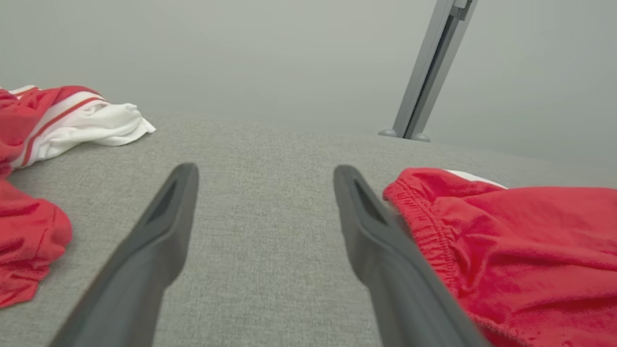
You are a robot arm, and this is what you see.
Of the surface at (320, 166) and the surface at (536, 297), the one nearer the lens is the surface at (536, 297).
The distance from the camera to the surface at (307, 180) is 314 millimeters.
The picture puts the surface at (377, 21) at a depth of 623 millimeters.
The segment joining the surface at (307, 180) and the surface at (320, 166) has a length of 30 millimeters.
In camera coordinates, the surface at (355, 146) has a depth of 397 millimeters.
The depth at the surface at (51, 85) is 654 millimeters.
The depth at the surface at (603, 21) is 639 millimeters.
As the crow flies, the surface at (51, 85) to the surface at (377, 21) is 639 millimeters.
